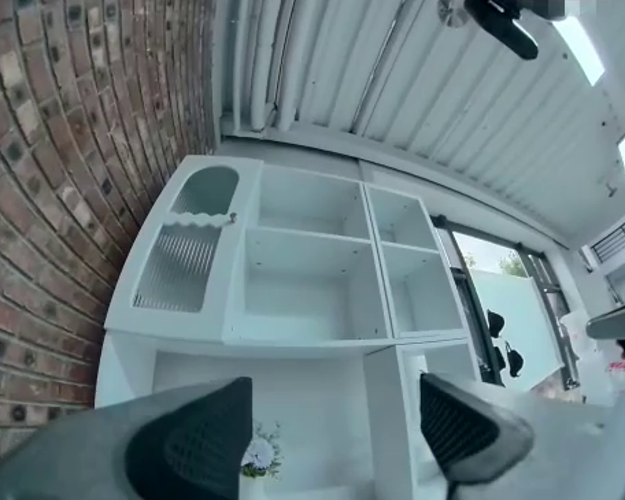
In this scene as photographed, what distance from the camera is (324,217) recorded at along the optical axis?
3.149 feet

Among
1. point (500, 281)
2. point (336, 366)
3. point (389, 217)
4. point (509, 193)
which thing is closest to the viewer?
point (336, 366)

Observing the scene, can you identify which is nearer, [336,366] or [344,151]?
[336,366]

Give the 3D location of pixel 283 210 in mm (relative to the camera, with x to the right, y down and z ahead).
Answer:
(-132, -178, 930)

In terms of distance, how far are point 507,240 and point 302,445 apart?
331.0 cm

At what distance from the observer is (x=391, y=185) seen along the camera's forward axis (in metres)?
1.655

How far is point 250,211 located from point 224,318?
1.094 ft

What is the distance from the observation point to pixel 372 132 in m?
1.592

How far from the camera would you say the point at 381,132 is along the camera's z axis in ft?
5.197

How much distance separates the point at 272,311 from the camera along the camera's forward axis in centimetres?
69.8

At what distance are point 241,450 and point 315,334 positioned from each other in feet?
2.053

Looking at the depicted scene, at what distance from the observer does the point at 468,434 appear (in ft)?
0.161

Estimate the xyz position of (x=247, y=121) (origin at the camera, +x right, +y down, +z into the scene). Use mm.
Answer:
(-412, -799, 1190)

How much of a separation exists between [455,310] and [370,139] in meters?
1.569

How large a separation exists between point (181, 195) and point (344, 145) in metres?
1.261

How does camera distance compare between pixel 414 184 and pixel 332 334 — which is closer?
pixel 332 334

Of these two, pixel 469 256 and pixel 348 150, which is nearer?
pixel 348 150

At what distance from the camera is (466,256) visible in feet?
5.709

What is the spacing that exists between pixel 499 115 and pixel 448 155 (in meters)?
0.608

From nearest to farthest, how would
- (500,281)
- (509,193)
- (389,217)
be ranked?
(389,217), (500,281), (509,193)

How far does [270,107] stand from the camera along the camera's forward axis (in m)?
1.377

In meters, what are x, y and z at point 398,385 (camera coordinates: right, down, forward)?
(0.202, 0.327, 0.405)

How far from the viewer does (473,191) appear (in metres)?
1.707
